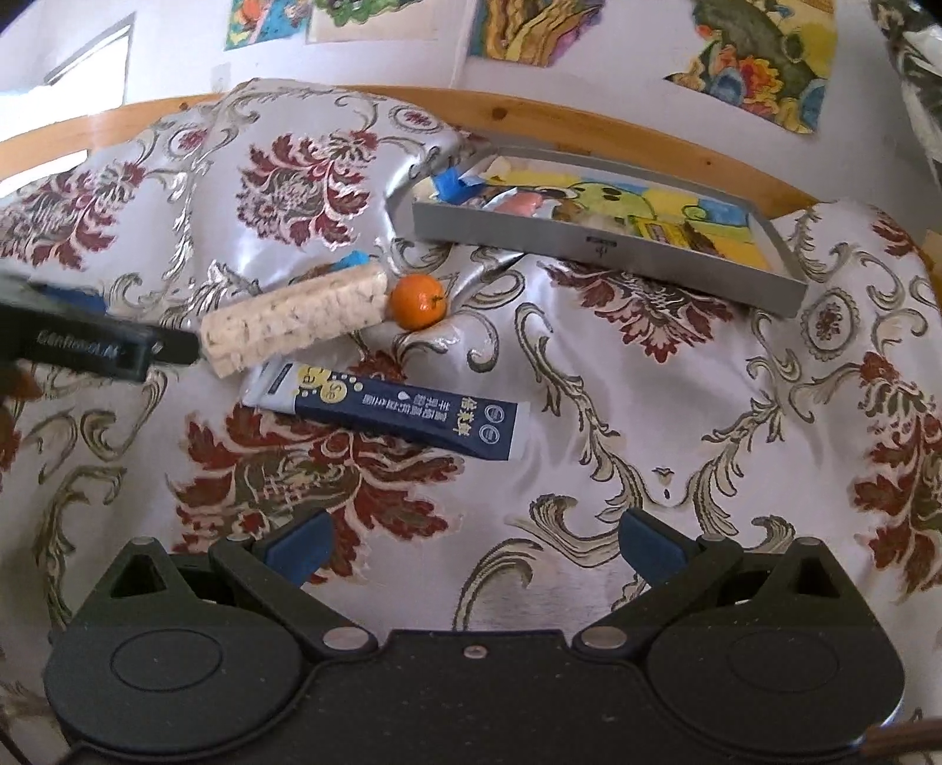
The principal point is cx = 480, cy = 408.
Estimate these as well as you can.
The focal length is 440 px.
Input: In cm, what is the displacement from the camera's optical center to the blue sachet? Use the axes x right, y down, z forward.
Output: [-4.0, 0.6, 25.1]
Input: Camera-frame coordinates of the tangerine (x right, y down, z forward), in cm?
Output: [-3.6, -6.5, 27.0]
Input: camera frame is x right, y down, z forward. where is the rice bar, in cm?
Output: [-11.3, -5.4, 25.5]
